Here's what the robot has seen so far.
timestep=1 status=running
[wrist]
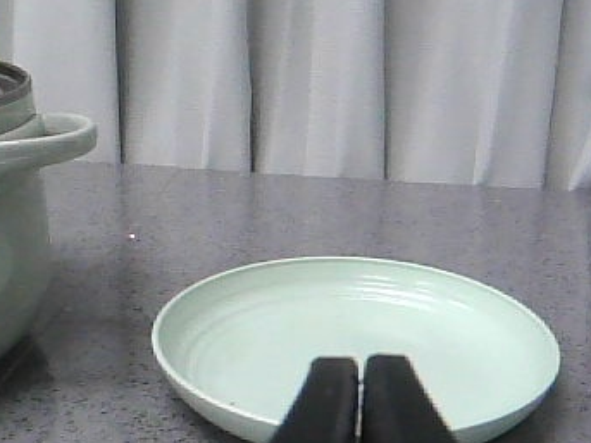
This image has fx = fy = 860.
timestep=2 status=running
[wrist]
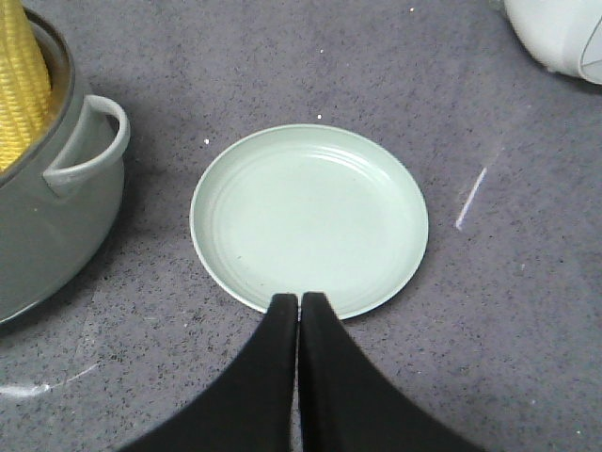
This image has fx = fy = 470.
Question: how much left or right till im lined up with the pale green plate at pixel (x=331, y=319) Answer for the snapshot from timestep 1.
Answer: left by 1.5 cm

